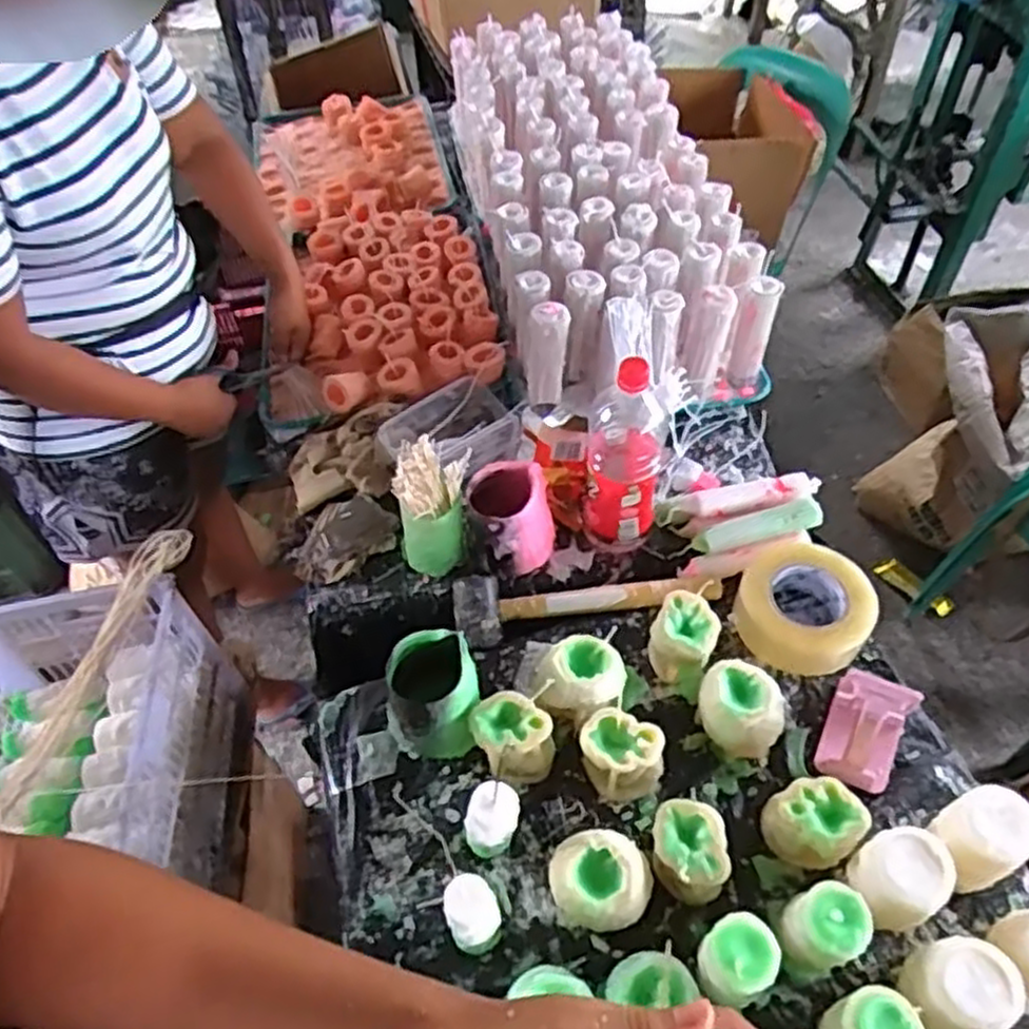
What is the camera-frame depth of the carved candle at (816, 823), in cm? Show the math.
Edges: (760, 822), (872, 822)
Actual size across the line of sight ~ 9.7 cm
Size in the image = 872 - 760 = 112 px
Focal length ~ 820 px
Distance from the camera = focal length * actual size / size in the image = 820 * 9.7 / 112 = 71.0 cm
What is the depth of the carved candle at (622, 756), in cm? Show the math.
Edges: (617, 707), (617, 804)
Actual size across the line of sight ~ 8.9 cm
Size in the image = 804 - 707 = 97 px
Distance from the camera = focal length * actual size / size in the image = 820 * 8.9 / 97 = 75.2 cm
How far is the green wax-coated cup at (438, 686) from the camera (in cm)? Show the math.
Edges: (435, 629), (436, 759)
Actual size across the line of sight ~ 12.4 cm
Size in the image = sqrt((436 - 435)**2 + (759 - 629)**2) = 130 px
Distance from the camera = focal length * actual size / size in the image = 820 * 12.4 / 130 = 78.2 cm
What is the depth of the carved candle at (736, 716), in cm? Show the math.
Edges: (738, 659), (739, 758)
Actual size across the line of sight ~ 9.4 cm
Size in the image = sqrt((739 - 738)**2 + (758 - 659)**2) = 99 px
Distance from the camera = focal length * actual size / size in the image = 820 * 9.4 / 99 = 77.9 cm
